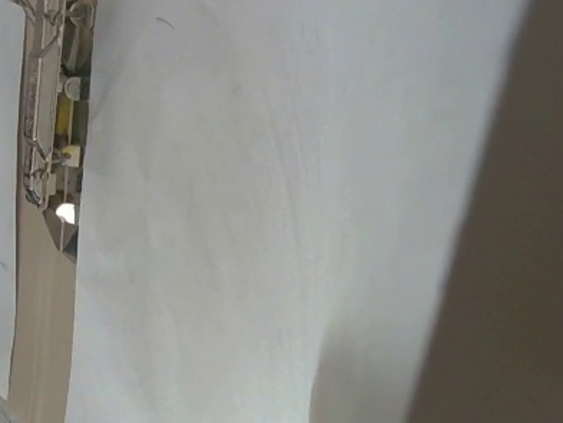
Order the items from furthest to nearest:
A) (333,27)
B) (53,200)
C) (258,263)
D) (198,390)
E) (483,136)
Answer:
(53,200)
(198,390)
(258,263)
(333,27)
(483,136)

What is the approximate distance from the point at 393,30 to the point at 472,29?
0.73 inches

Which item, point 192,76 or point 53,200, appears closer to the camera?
point 192,76

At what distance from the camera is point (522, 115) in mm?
112

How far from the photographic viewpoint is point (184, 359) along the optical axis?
0.621 feet

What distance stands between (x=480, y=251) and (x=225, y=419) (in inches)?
4.06

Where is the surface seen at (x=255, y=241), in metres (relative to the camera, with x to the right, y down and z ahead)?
(-0.007, 0.009, 0.163)

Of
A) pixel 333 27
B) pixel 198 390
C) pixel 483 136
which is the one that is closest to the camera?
pixel 483 136

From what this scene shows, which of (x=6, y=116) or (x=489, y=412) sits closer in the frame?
(x=489, y=412)

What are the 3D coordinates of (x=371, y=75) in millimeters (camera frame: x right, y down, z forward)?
(21, -32, 134)

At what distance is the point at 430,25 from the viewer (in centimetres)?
12.4

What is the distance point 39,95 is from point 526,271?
7.89 inches

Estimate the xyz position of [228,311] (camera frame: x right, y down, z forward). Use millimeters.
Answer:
(-16, 31, 173)

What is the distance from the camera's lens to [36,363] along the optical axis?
0.857 feet

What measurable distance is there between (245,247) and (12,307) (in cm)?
16.4

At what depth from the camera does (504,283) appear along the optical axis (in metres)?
0.12

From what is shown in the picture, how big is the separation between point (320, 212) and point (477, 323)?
0.05m

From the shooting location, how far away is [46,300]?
0.25 metres

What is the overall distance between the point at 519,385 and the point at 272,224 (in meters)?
0.08

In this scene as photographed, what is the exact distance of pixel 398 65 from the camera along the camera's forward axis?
0.13m

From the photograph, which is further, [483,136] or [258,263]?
[258,263]

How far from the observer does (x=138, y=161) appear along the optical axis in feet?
0.64

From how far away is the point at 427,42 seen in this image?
125mm
